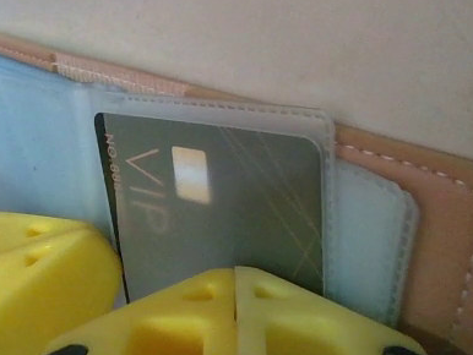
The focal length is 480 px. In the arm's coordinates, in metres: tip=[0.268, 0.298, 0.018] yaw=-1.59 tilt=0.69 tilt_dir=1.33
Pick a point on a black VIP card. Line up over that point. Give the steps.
Black VIP card: pixel (205, 197)
Where the gripper would land: (255, 277)
Error right in the image: about -0.008 m
Error up in the image: about 0.018 m
Image right, in the arm's axes = (cos(yaw), sin(yaw)) = (cos(-1.59), sin(-1.59)) = (-0.019, -1.000)
Image up, in the arm's axes = (-sin(yaw), cos(yaw)) = (1.000, -0.019)
Move = error right * image right + error up * image up = -0.008 * (-0.019, -1.000) + 0.018 * (1.000, -0.019) = (0.018, 0.008) m
Goal = tip + move = (0.268, 0.298) + (0.018, 0.008) = (0.286, 0.306) m
Distance to move = sqrt(0.018^2 + 0.008^2) = 0.01970 m
Already lined up (within 0.02 m)? 0.01970 < 0.02, so yes
